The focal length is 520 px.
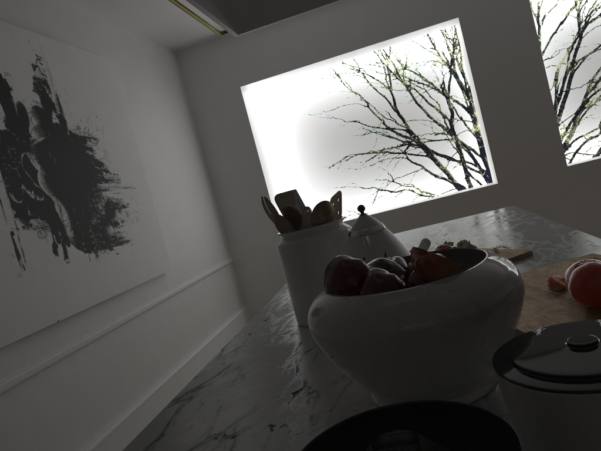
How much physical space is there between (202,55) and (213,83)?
24 centimetres

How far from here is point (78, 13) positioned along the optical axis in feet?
9.74

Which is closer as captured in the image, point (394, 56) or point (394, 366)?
point (394, 366)

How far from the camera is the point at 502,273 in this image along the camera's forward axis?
1.92ft

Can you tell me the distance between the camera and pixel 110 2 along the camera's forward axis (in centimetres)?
307

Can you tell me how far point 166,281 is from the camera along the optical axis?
10.5ft

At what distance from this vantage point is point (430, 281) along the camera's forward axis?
611 millimetres

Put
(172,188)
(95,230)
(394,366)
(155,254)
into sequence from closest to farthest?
(394,366) < (95,230) < (155,254) < (172,188)

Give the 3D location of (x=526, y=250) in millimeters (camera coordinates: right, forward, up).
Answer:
(544, 1255, -60)

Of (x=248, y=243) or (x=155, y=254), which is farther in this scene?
(x=248, y=243)

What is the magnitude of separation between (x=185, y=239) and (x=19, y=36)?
64.7 inches

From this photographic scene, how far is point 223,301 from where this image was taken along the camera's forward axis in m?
3.99

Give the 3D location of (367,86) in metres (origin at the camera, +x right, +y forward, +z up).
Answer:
(0.56, 4.40, 1.17)

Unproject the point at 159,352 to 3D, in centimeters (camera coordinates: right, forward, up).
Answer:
(-80, 293, -71)

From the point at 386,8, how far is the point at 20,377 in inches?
134

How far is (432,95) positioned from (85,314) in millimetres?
3192

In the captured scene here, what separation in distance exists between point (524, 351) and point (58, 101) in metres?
2.57

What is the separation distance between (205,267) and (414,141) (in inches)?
79.6

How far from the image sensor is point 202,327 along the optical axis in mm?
3530

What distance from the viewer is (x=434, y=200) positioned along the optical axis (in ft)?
13.1

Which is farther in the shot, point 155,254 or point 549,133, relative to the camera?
point 549,133

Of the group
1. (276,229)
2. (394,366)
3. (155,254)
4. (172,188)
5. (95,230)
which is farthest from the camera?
(276,229)

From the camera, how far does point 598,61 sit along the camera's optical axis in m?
4.05
